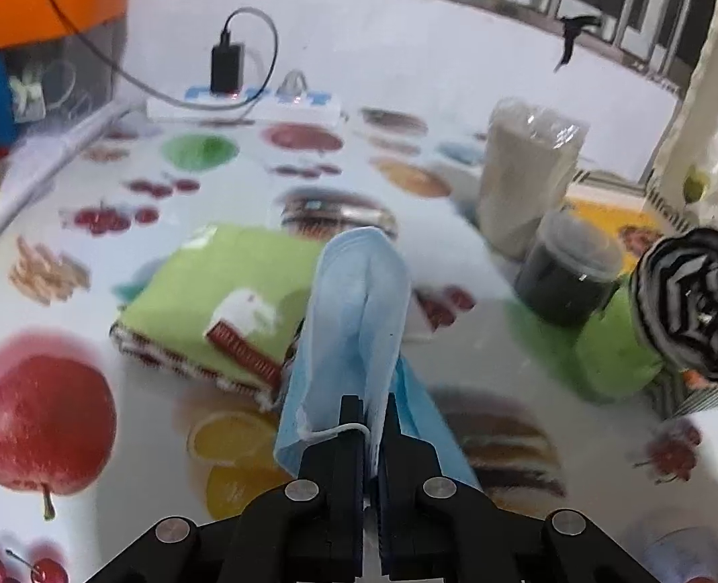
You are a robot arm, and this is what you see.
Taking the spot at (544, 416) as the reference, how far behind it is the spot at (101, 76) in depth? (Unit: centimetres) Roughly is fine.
26 centimetres
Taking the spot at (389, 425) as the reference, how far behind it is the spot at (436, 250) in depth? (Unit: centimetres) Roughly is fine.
22 centimetres
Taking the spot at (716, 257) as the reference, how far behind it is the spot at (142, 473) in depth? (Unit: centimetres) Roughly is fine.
3 centimetres
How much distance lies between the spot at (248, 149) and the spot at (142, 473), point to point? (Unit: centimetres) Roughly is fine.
35 centimetres
